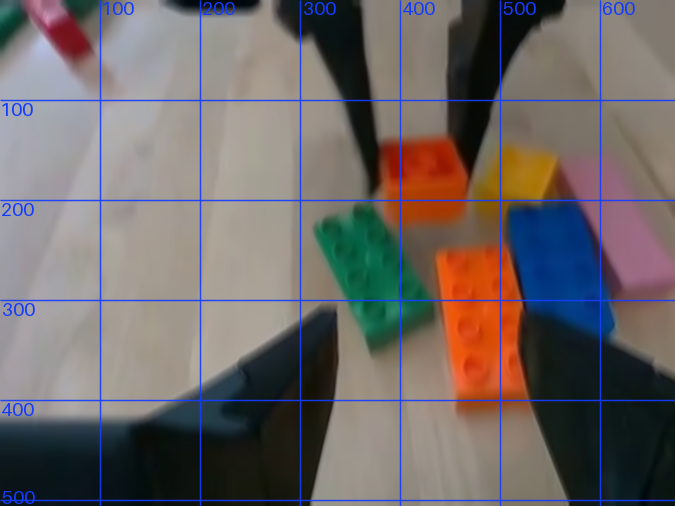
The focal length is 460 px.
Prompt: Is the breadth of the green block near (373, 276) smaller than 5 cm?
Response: Yes

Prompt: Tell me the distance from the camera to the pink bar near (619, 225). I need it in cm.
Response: Around 20.2 cm

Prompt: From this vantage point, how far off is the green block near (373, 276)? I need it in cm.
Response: Around 19.6 cm

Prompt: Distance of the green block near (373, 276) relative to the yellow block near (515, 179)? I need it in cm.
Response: Around 8.4 cm

